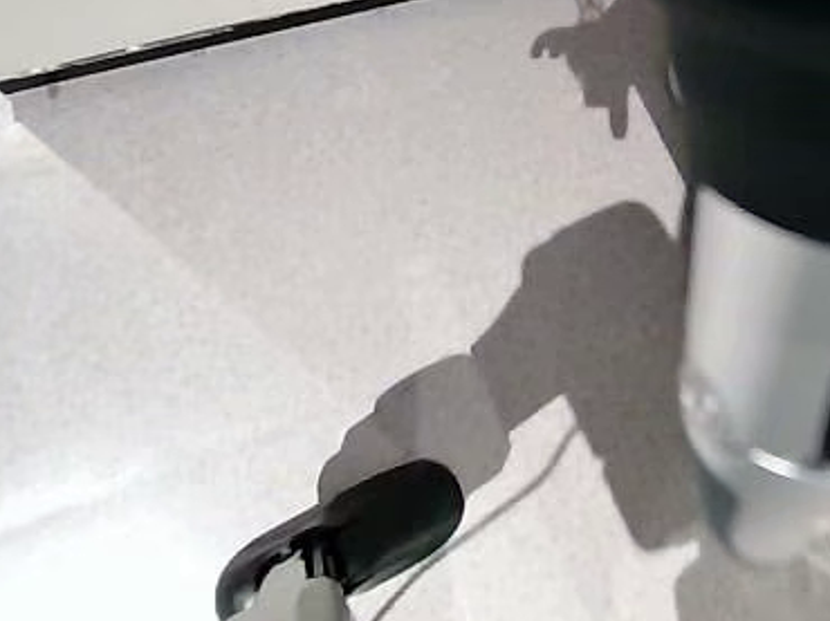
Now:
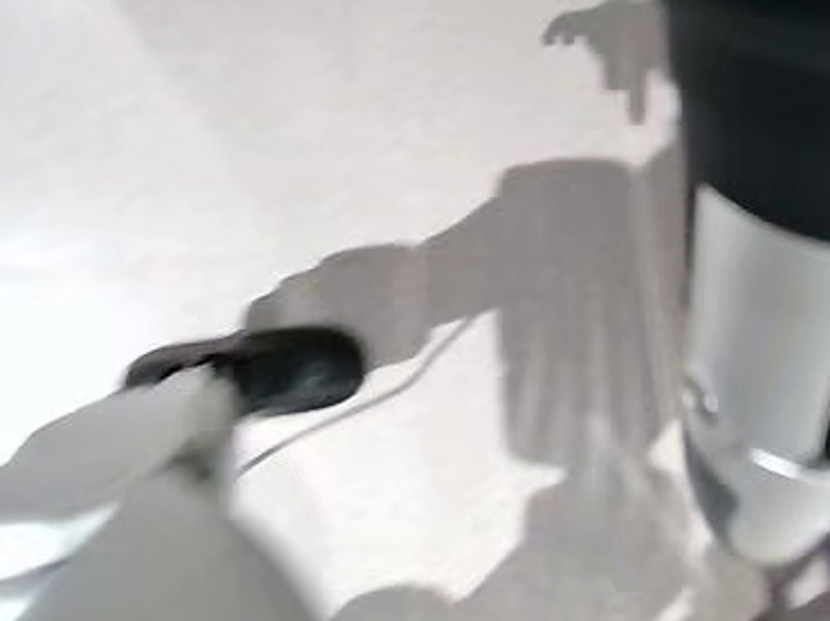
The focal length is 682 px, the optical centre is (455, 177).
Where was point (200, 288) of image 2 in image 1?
[270, 462]
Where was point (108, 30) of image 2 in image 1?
[110, 229]
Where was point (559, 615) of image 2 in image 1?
out of view
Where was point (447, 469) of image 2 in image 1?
[576, 577]
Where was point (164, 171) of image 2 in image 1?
[202, 353]
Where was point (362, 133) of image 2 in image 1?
[384, 253]
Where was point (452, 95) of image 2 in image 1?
[460, 188]
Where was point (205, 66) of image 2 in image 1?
[213, 235]
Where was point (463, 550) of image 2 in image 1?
out of view
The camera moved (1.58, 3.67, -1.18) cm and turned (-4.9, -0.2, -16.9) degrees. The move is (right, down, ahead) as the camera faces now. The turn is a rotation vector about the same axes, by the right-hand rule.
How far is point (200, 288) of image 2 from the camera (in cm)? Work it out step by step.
Match in image 1: (270, 462)
Lens distortion: small
With the camera's turn undone = (270, 462) rotated by (4.9, 0.2, 16.9) degrees = (213, 333)
Disparity in y = 333 - 288 = 45 px
Pixels from centre = 333 - 177 = 156 px
Depth = (focal length · move down - pixels from centre · move ahead) / disparity = (682 · 3.67 - 156 · (-1.18)) / 45 = (2502.94 - (-184.08)) / 45 = 2687.02 / 45 = 59.7 cm
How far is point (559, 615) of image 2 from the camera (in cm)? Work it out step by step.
Match in image 1: out of view, so can't triangulate
Depth ≈ 59.4 cm
